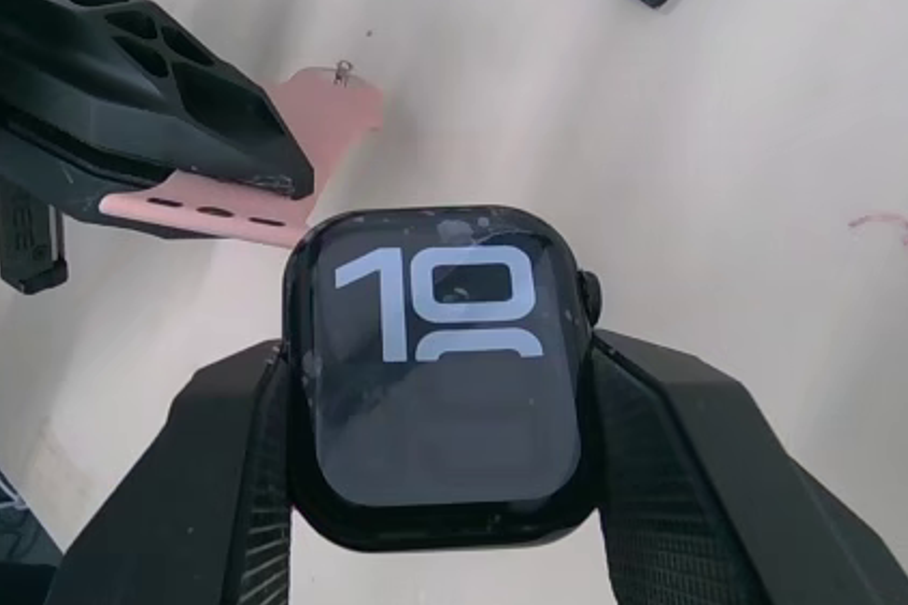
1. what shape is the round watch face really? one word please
square
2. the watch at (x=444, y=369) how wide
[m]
0.032 m
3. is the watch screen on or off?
the watch screen is on and showing big digits.
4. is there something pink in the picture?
yes, there's a pink piece with slots in it near the upper left.
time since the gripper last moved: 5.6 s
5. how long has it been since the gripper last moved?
it's been 5.6 s since the gripper last moved.
